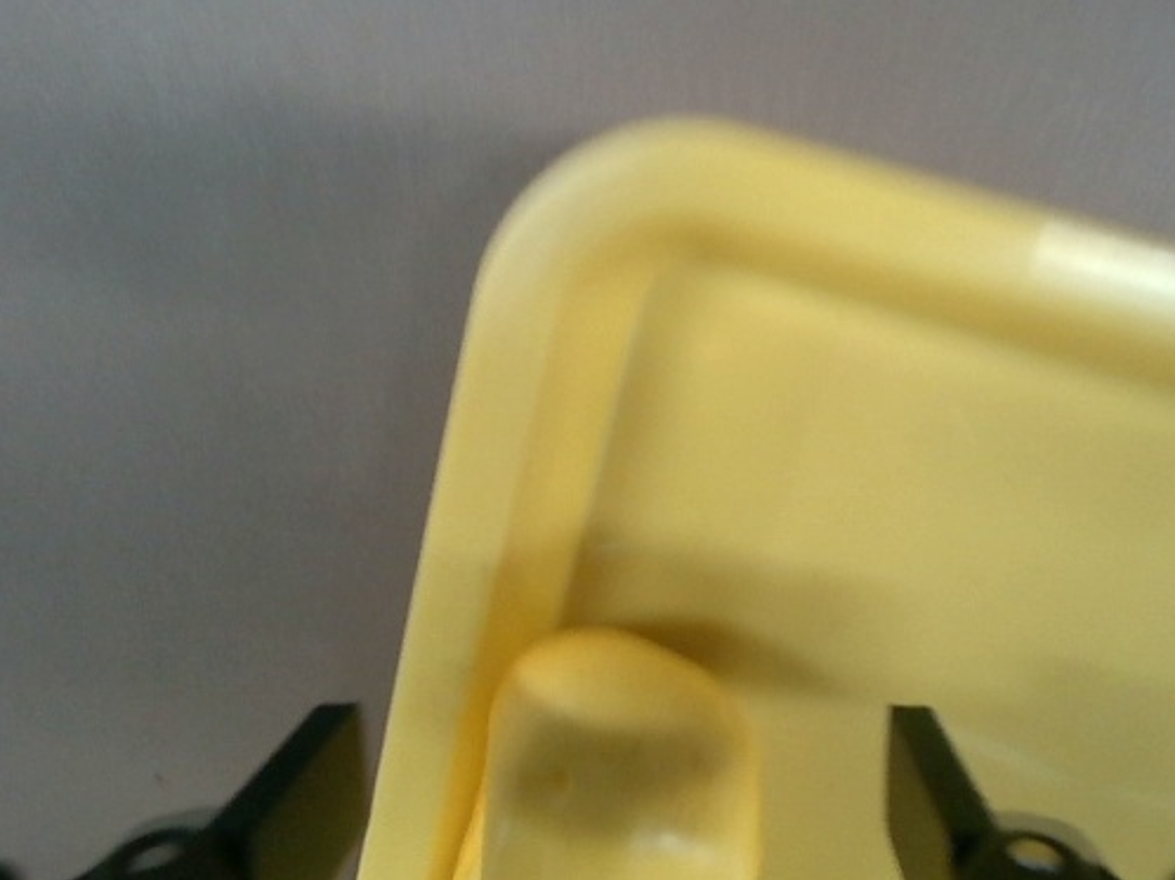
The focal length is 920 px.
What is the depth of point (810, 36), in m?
0.171
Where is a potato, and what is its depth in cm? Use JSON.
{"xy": [631, 770], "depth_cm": 18.0}
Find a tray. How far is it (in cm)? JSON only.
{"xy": [982, 461], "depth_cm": 18.9}
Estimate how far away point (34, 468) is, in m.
0.222
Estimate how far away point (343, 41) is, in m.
0.185
